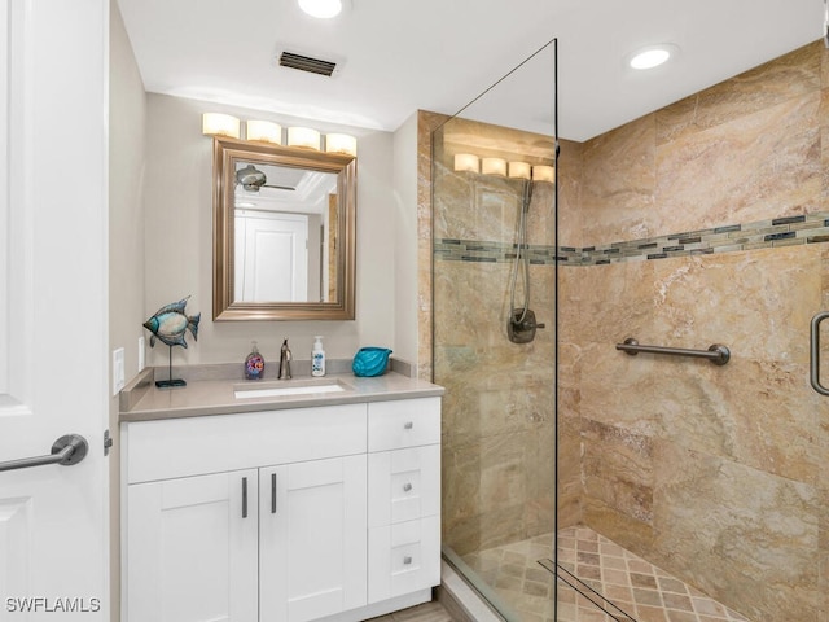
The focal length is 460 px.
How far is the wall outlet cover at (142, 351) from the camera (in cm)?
195.0
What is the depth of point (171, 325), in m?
1.991
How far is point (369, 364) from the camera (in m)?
2.314
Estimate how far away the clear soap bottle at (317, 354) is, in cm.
228.5
